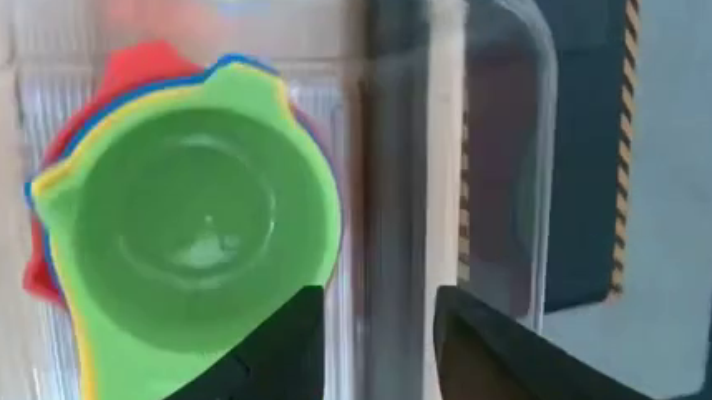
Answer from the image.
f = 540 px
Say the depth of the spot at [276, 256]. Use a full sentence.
From the lens, the spot at [276, 256] is about 154 millimeters away.
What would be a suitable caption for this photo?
A gripper hovers over a clear plastic bin holding a stack of colorful nested cups.
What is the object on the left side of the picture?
It is a stack of nested, colorful plastic bowls or cups with spouts.
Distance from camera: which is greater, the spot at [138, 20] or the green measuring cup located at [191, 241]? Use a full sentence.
Of the two, the spot at [138, 20] and the green measuring cup located at [191, 241], the farther is the spot at [138, 20].
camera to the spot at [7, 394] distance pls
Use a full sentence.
The z-distance from the camera to the spot at [7, 394] is 186 millimeters.
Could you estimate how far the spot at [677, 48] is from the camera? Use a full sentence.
The depth of the spot at [677, 48] is 1297 millimeters.
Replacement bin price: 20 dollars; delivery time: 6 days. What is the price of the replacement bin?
20 dollars
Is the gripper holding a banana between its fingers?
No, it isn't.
